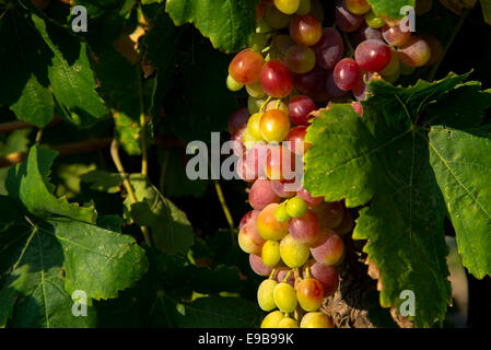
Question: How long would a straight line from pixel (375, 57) to the green leaf @ (392, 184) be? In m, please.
Answer: They're about 0.066 meters apart.

Question: I'd like the distance from the camera to the vine stem @ (142, 127). In m, please.
Answer: The depth is 0.637 meters.

Question: What is the distance between the grapevine leaf @ (71, 74) and the pink grape @ (329, 48), measured point to point? In m, please.
Answer: Looks like 0.164 meters.

Question: How long would a straight line from the green grape @ (316, 321) to pixel (109, 290) be? In m, please.
Answer: Around 0.119 meters, point to point.

Question: Is the green grape @ (316, 321) out past 0.64 meters from the camera?
Answer: no

Question: What's the z-distance of the grapevine leaf @ (71, 74) from the camera? In m, please.
Answer: The depth is 0.575 meters.

Question: How far is the green leaf @ (392, 184) from where the picture was taken? In m, please.
Answer: About 0.490 meters from the camera.

